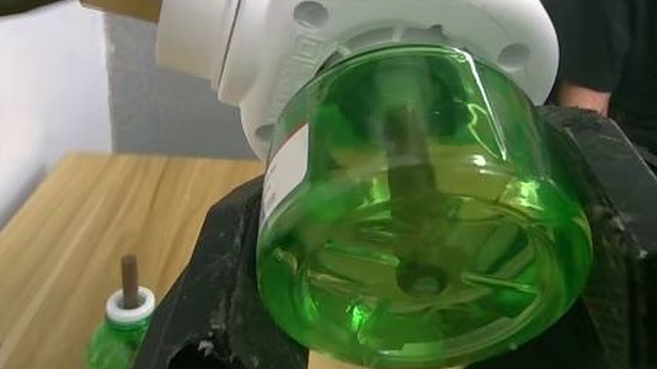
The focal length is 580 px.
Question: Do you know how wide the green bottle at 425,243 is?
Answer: Around 3.9 cm across.

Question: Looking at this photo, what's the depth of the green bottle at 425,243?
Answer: Approximately 7.0 cm.

